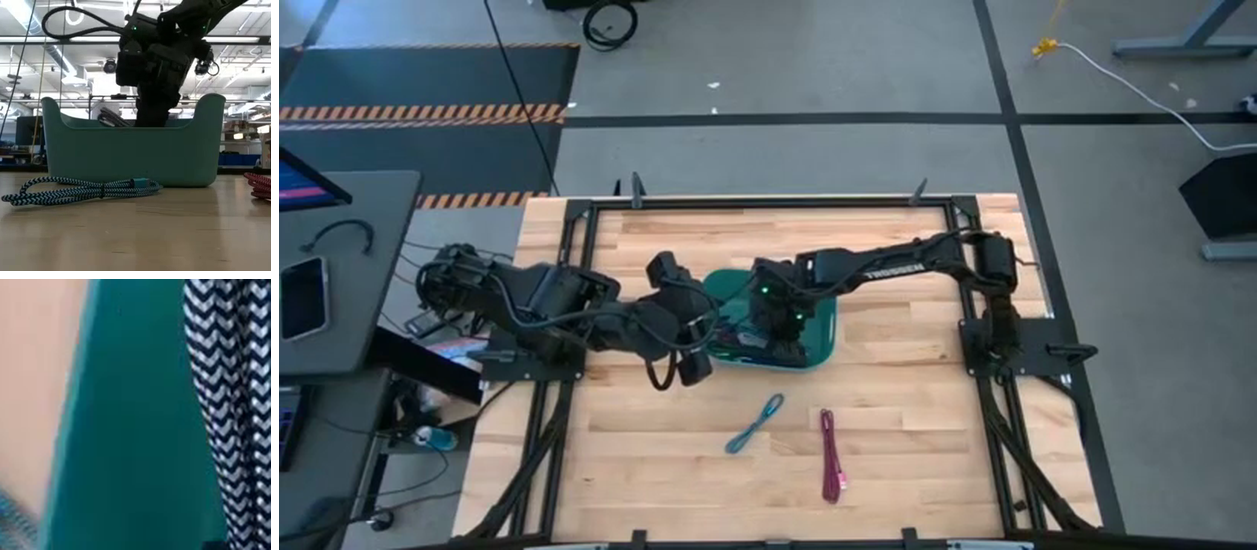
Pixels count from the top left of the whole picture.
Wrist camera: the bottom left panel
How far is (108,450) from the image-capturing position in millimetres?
127

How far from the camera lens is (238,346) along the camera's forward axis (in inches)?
3.38

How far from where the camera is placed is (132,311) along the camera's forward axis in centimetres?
13.1

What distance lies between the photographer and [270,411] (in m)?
0.086

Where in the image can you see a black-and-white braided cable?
(270,341)

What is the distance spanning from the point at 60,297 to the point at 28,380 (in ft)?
0.110

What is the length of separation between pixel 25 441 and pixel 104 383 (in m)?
0.103

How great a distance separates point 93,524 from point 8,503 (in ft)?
0.334

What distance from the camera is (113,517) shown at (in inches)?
5.04

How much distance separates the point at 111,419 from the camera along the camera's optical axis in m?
0.127

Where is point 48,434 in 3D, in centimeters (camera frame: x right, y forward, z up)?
(-3.2, 21.8, -0.8)

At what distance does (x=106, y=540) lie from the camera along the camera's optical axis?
0.415 feet

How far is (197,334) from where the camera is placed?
0.086m

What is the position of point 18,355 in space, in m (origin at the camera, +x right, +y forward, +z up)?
(-0.044, 0.230, 0.022)
